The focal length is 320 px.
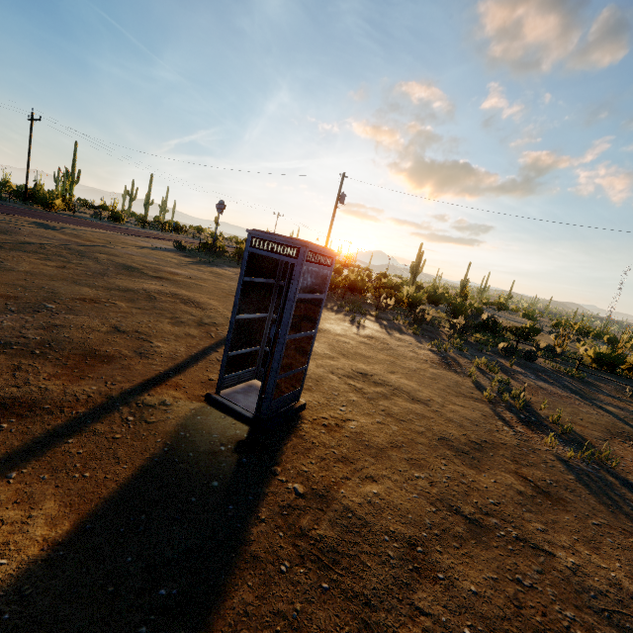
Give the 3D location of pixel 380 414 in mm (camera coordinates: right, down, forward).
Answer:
(1216, 1875, 6031)

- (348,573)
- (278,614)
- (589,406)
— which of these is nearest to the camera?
(278,614)

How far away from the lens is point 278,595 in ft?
8.04

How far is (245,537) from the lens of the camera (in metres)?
2.84

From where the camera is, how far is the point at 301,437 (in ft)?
15.0

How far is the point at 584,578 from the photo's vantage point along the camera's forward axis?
11.0 feet

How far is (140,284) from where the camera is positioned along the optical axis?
1125cm

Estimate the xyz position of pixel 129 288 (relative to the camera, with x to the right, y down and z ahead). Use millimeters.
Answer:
(-6088, -916, 10281)

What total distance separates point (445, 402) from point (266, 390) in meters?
5.00

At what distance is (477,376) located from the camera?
10.8 meters

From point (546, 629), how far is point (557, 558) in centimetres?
109

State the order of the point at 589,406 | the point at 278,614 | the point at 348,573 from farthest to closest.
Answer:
the point at 589,406 → the point at 348,573 → the point at 278,614

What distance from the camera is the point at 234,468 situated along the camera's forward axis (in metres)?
3.65

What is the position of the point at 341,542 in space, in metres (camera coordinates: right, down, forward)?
(0.24, 2.16, 3.02)

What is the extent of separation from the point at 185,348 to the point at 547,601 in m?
6.59

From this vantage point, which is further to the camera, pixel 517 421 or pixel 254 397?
pixel 517 421

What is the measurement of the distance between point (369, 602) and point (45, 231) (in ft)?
70.1

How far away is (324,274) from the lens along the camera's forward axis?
15.8ft

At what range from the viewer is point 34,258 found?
11.1 m

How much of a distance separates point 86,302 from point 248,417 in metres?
6.37

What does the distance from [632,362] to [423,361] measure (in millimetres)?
19839

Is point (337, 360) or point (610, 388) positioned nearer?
point (337, 360)

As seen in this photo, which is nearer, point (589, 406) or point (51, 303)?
point (51, 303)
